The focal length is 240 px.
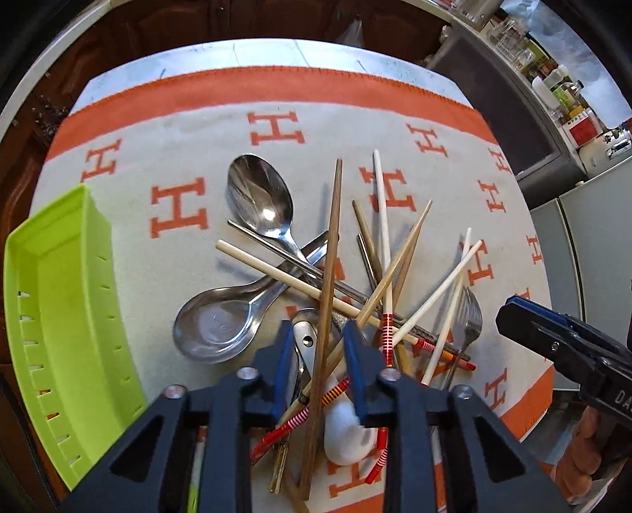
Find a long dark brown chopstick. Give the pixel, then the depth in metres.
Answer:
[331,236], 0.164 metres

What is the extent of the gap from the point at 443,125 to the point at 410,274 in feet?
0.76

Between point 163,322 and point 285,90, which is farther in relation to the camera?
point 285,90

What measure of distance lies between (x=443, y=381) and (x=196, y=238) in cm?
23.0

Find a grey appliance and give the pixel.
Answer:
(593,236)

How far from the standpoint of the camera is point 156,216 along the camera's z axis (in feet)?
0.49

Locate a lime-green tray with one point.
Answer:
(59, 315)

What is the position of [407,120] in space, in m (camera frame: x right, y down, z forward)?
(0.110, -0.175, 0.234)

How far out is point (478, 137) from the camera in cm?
27.6

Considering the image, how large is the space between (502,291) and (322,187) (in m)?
0.23

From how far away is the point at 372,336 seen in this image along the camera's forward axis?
0.544 feet

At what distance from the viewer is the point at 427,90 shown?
0.27 m

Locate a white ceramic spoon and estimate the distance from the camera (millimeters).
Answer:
(348, 434), 130 millimeters

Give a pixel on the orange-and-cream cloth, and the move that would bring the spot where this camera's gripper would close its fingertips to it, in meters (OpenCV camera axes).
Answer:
(182, 130), offset (-0.119, -0.158, 0.039)

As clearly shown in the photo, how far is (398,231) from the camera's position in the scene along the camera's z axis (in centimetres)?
19.3

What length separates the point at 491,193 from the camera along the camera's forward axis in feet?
0.81

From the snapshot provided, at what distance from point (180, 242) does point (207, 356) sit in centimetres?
8.5

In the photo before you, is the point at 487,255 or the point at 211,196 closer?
the point at 211,196

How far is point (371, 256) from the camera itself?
180 millimetres

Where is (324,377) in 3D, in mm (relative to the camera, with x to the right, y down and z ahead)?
(6, 66, 135)

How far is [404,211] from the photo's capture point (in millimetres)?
200

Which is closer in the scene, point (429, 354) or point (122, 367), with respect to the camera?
point (122, 367)
